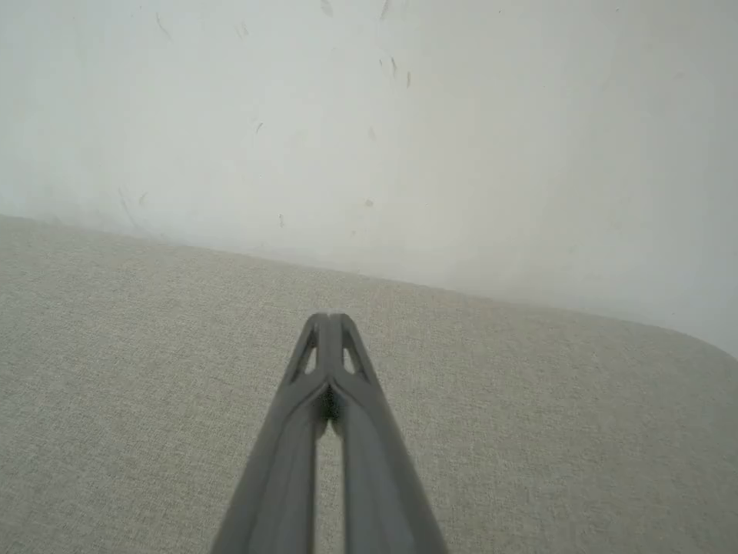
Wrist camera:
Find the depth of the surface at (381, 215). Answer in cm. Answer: 51.0 centimetres
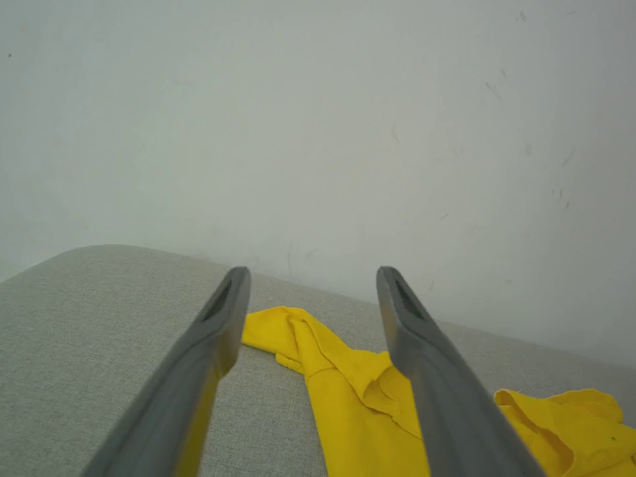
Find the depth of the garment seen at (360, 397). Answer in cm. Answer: 25.4 centimetres
